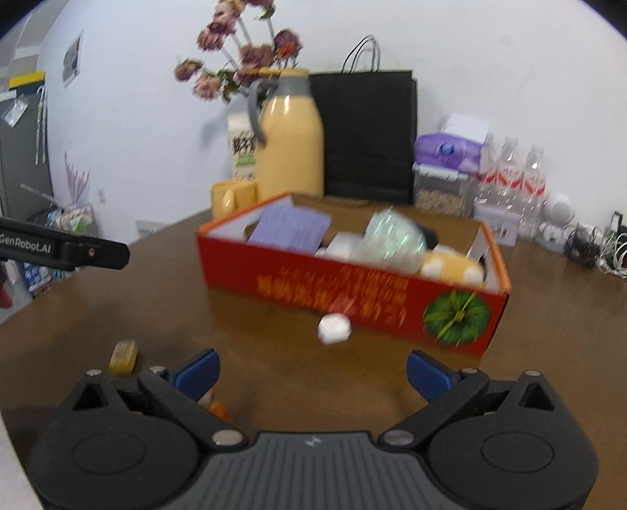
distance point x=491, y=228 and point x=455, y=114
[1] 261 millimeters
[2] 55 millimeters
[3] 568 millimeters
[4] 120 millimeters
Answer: 1
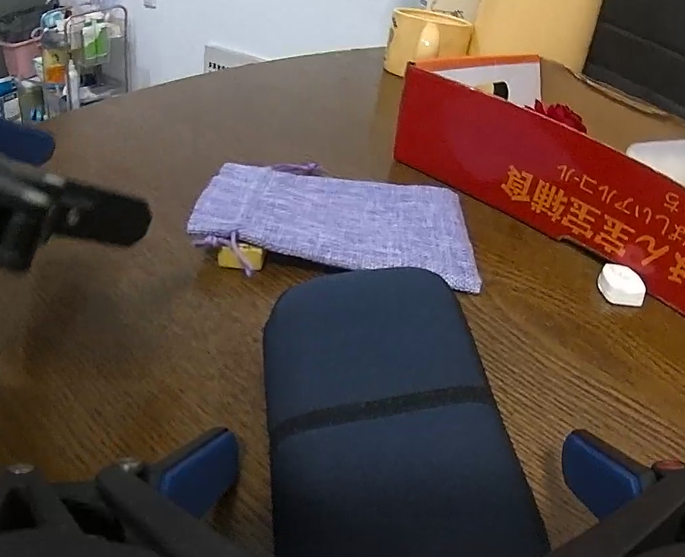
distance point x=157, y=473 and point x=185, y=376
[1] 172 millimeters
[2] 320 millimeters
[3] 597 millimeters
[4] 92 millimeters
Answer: 4
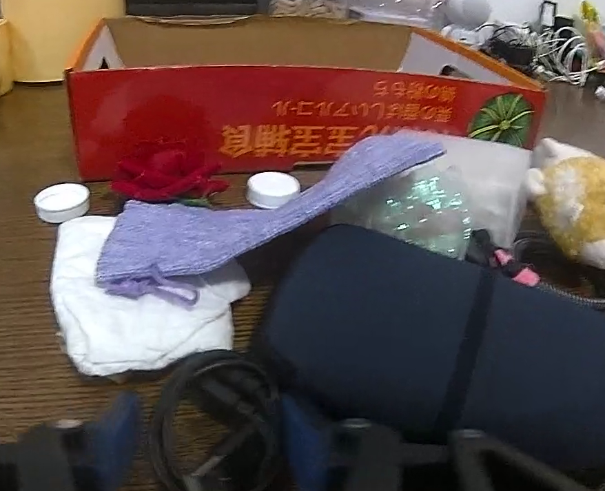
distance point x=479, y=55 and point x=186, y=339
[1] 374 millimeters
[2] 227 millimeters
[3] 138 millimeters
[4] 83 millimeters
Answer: 1
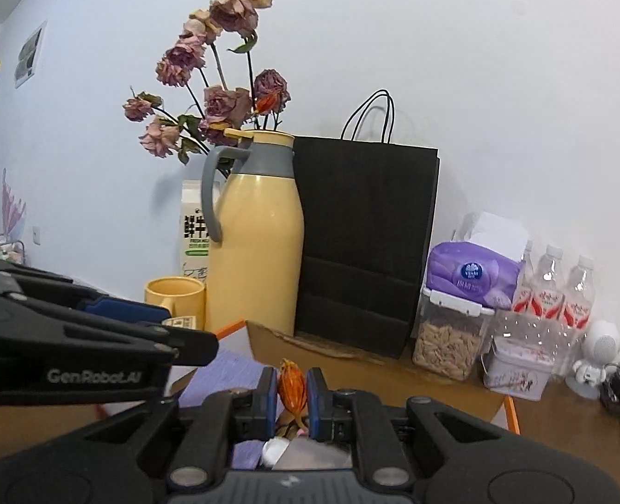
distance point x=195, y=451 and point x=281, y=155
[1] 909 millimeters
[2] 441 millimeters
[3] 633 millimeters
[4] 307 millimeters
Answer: 2
